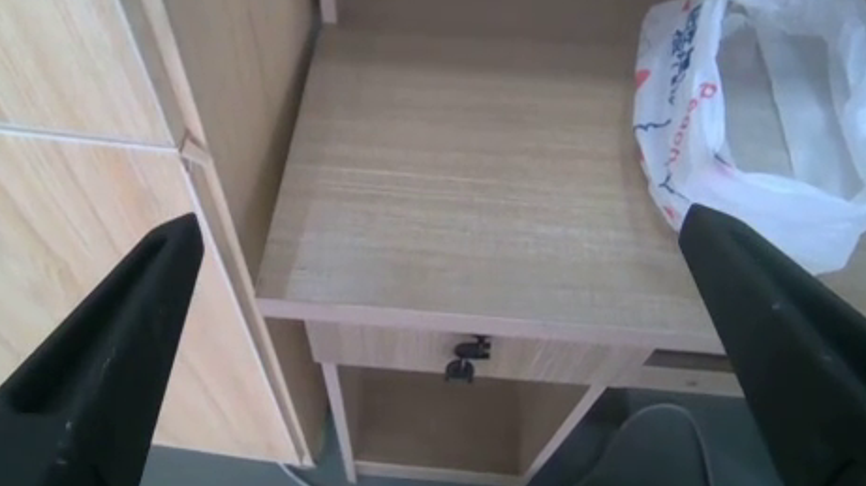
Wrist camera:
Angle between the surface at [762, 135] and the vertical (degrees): 86
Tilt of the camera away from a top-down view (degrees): 35
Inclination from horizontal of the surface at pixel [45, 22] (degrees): 90
